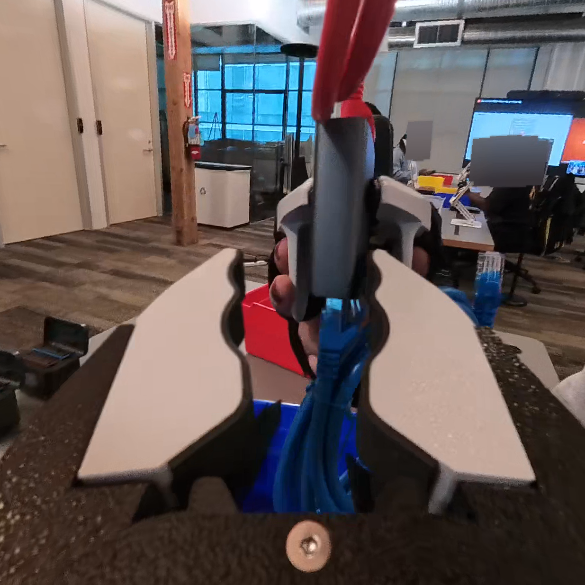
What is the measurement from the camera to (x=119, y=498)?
60mm

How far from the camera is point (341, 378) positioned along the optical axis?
0.15 metres

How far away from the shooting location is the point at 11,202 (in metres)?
3.72

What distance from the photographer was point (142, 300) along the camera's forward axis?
2645 mm

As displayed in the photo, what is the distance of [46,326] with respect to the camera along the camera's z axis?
0.56 metres

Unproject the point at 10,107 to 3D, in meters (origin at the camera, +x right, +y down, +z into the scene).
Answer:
(-2.568, -1.696, 3.527)

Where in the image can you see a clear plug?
(489,269)

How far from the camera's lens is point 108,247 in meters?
3.82

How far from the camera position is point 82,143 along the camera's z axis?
4.12 metres

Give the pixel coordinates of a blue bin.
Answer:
(271, 462)

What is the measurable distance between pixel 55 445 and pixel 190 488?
0.080ft

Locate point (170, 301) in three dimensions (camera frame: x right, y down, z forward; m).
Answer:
(-0.032, 0.002, 0.101)

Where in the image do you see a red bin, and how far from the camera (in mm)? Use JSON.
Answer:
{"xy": [268, 323], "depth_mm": 599}

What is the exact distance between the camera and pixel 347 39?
99mm

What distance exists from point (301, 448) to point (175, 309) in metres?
0.09
